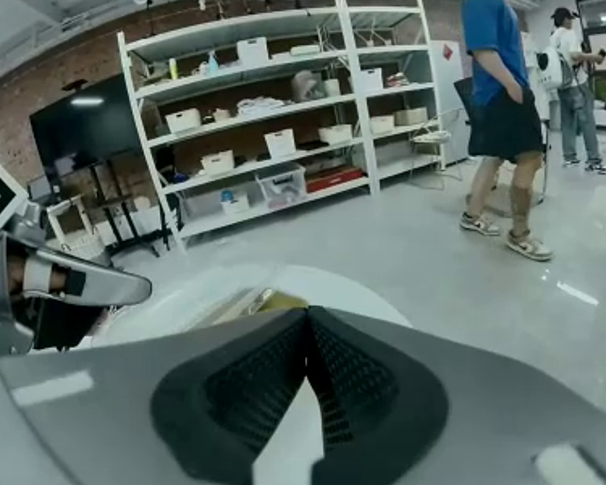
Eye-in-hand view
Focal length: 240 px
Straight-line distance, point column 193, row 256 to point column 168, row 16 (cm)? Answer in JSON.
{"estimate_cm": 235}
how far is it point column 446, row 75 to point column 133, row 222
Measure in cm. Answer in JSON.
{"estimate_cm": 376}
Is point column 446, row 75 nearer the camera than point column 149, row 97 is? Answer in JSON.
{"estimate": false}
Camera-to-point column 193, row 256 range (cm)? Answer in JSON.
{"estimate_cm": 196}
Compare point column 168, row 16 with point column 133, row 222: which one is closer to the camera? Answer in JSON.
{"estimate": "point column 168, row 16"}
